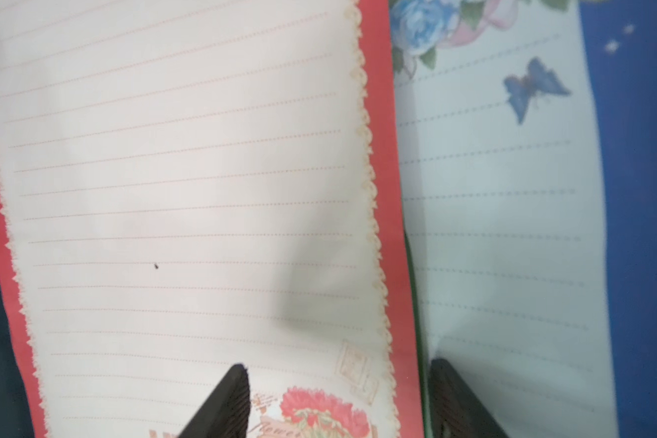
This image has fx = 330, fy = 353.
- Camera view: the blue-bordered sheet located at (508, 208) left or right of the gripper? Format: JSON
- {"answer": "right"}
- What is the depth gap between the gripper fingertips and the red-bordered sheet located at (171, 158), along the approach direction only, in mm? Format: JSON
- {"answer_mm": 39}
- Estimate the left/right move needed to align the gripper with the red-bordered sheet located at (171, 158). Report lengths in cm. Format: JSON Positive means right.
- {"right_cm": -5}
